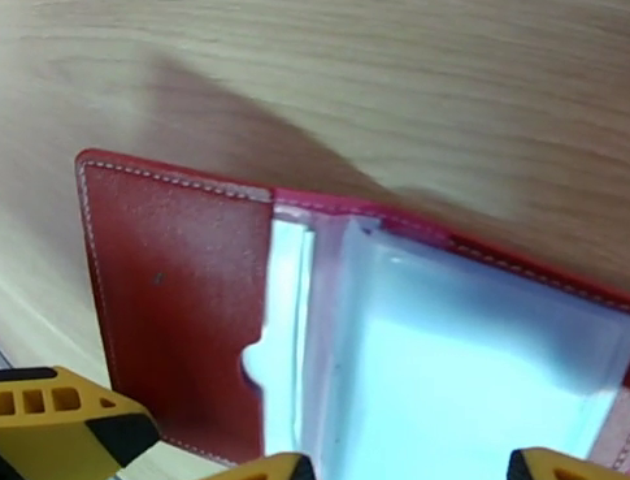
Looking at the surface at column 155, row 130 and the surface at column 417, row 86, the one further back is the surface at column 155, row 130.
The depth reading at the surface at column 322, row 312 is 131 mm.
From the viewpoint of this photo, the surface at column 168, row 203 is 134 mm away.
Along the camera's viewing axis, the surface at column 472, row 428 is 119 mm out.
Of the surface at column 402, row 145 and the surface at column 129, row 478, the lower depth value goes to the surface at column 402, row 145.
